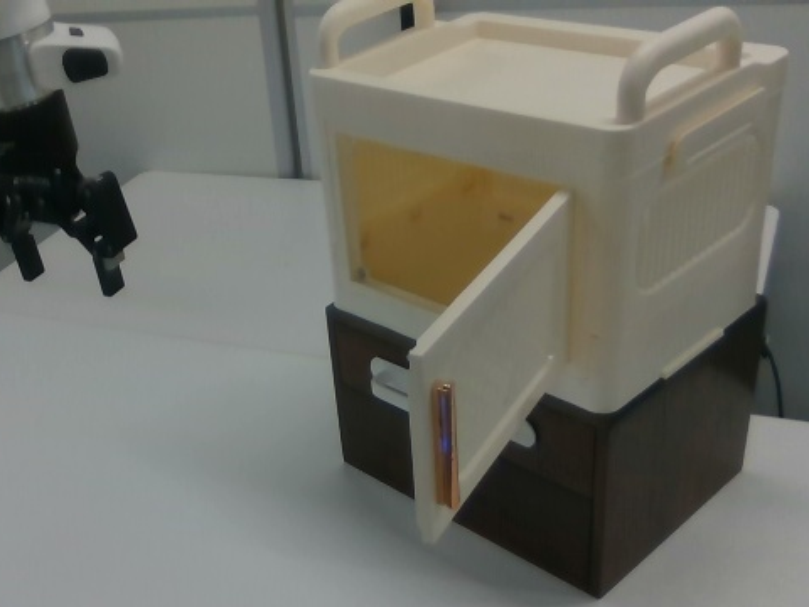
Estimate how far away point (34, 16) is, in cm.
73.7
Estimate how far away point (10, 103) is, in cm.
74.9
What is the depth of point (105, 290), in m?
0.85
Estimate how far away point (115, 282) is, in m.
0.84
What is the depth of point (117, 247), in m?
0.81
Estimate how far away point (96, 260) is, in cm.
83.3
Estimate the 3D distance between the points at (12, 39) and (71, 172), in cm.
11.2
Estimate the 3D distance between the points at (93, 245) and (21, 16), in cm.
17.9
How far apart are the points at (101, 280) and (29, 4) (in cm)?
21.8
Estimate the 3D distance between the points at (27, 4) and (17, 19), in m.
0.01
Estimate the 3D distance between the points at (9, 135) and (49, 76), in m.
0.06
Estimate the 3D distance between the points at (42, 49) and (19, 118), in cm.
5.4
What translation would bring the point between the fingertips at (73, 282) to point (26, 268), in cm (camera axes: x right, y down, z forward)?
-4.3, -1.3, 0.9
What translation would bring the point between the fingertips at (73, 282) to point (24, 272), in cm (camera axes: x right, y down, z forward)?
-4.5, -1.0, 1.0
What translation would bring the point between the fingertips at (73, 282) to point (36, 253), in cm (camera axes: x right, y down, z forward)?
-3.6, -2.7, 1.6
